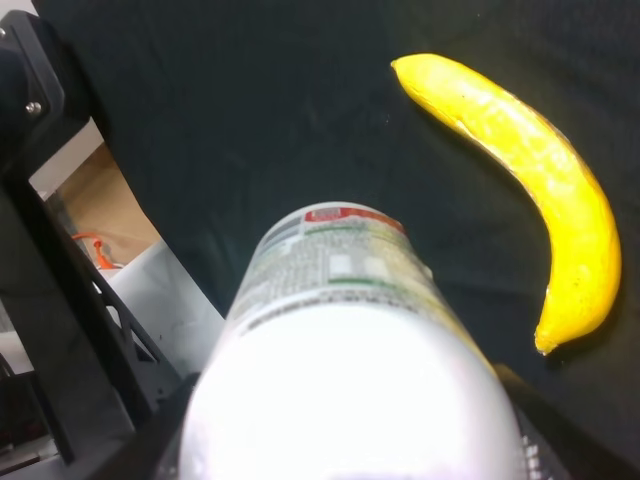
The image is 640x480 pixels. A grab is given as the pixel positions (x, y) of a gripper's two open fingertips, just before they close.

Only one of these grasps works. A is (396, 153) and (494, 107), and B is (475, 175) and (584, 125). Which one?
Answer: B

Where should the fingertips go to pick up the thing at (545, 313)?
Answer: [[491, 187], [591, 133]]

